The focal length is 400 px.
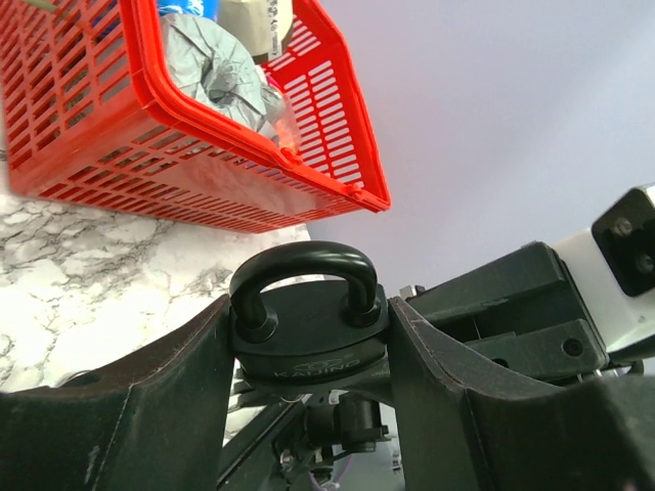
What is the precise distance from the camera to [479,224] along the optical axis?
2.590 feet

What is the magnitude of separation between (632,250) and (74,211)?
47.6 cm

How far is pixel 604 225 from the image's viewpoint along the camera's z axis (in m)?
0.194

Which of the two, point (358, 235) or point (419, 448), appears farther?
point (358, 235)

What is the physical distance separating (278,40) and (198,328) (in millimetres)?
476

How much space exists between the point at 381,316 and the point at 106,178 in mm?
328

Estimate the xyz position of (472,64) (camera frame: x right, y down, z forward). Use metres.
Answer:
(0.270, -0.353, 0.756)

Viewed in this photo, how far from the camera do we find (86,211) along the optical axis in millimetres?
434

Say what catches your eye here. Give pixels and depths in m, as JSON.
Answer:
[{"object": "black padlock", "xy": [307, 327], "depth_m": 0.122}]

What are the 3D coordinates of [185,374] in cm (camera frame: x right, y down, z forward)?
(-3.2, 2.8, 8.9)

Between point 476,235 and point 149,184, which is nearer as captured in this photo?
point 149,184

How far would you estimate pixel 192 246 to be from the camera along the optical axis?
562mm

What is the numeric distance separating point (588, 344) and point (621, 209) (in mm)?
65

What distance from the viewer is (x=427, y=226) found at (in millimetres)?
831

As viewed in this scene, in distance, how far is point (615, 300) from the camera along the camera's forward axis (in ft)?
0.622

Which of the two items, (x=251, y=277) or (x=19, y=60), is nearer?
(x=251, y=277)

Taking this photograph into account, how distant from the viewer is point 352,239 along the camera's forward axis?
898 mm

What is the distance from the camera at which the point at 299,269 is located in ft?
0.326
